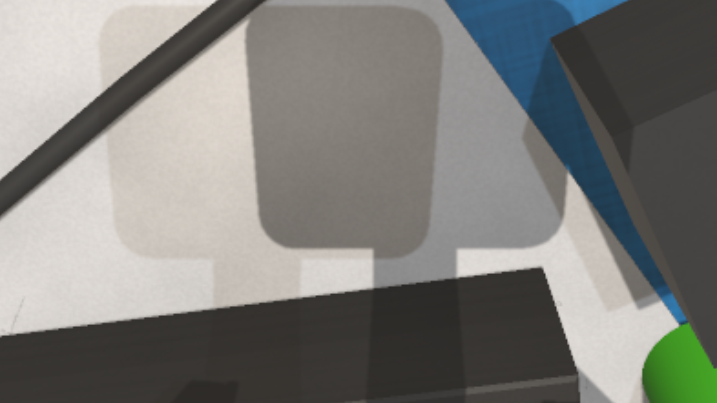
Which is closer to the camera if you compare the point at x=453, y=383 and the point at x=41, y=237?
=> Looks like the point at x=453, y=383.
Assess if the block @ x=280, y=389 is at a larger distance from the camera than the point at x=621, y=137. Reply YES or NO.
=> YES
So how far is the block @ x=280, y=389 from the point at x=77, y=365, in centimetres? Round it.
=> approx 4 cm
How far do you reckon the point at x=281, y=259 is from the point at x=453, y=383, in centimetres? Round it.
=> It's about 4 cm.
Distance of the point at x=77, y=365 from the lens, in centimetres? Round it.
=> Estimated at 15 cm.
